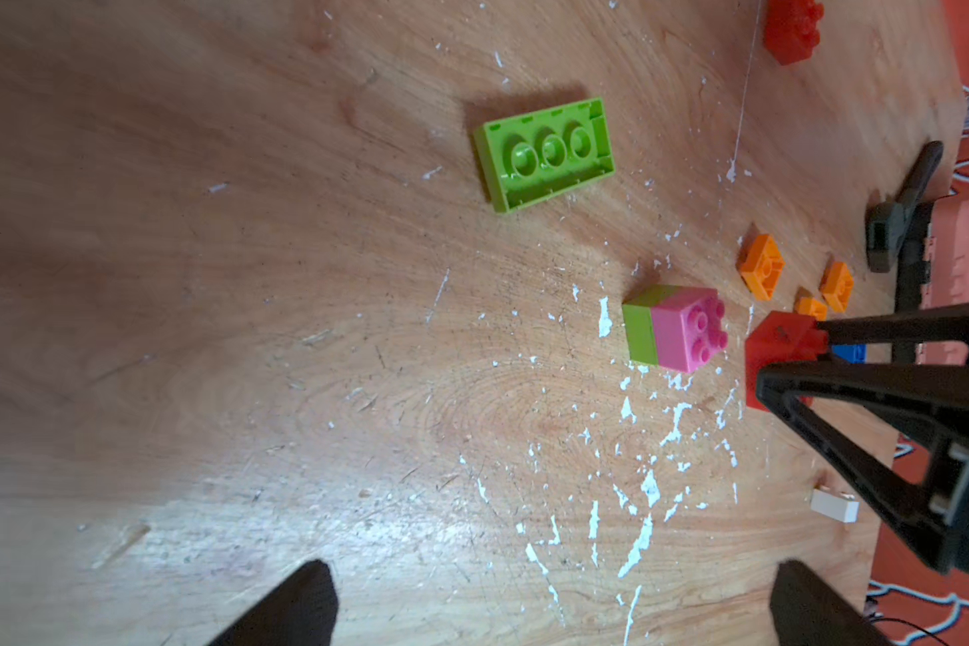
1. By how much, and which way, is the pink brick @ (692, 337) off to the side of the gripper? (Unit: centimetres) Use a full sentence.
The sideways correction needed to align the end effector with the pink brick @ (692, 337) is 7.0 cm right.
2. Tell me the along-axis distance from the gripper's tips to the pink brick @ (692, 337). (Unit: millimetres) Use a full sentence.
Along where the gripper points, the separation between its tips and the pink brick @ (692, 337) is 132 mm.
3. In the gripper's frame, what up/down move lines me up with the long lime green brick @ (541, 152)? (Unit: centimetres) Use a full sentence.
The gripper's vertical error to the long lime green brick @ (541, 152), expressed in its own frame, is 6.6 cm up.
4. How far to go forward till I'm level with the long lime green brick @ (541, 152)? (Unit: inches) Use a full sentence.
The forward distance from the fingertips along the approach axis to the long lime green brick @ (541, 152) is 5.2 in.
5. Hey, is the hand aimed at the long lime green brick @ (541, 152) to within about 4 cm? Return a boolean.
false
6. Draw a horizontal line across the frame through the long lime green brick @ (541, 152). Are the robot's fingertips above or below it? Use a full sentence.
The robot's fingertips appear below the long lime green brick @ (541, 152) in the frame.
